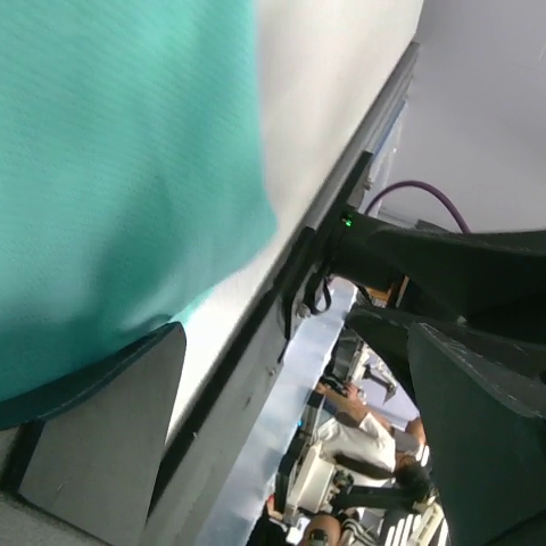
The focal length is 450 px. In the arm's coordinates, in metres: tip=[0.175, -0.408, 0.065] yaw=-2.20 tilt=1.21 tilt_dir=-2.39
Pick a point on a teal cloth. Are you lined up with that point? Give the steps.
Teal cloth: at (99, 193)
Spot straight below the gripper: (189, 293)
Error right in the picture ≈ -0.010 m
Error up in the picture ≈ 0.065 m
Picture right, in the arm's axes = (cos(yaw), sin(yaw)) = (cos(-2.20), sin(-2.20)) = (-0.589, -0.808)
Picture up, in the arm's axes = (-sin(yaw), cos(yaw)) = (0.808, -0.589)
Move = error right * picture right + error up * picture up = -0.010 * (-0.589, -0.808) + 0.065 * (0.808, -0.589) = (0.058, -0.030) m
New position = tip + move = (0.175, -0.408) + (0.058, -0.030) = (0.233, -0.438) m
Length of the move = sqrt(0.058^2 + (-0.030)^2) = 0.065 m
Lined up (within 0.02 m)? 0.065 >= 0.02, so no
